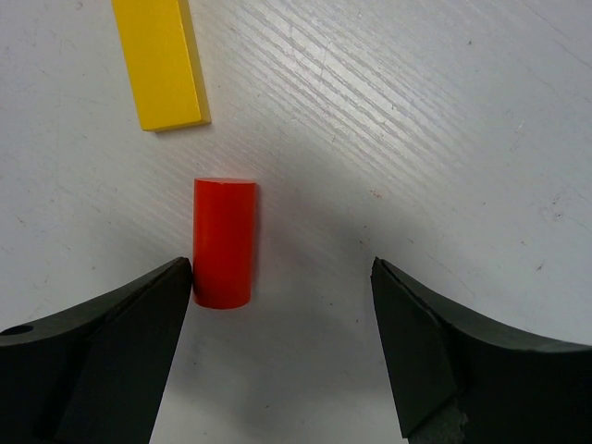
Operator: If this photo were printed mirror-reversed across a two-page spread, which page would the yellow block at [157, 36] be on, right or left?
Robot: Right.
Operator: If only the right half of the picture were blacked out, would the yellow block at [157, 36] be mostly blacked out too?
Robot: No.
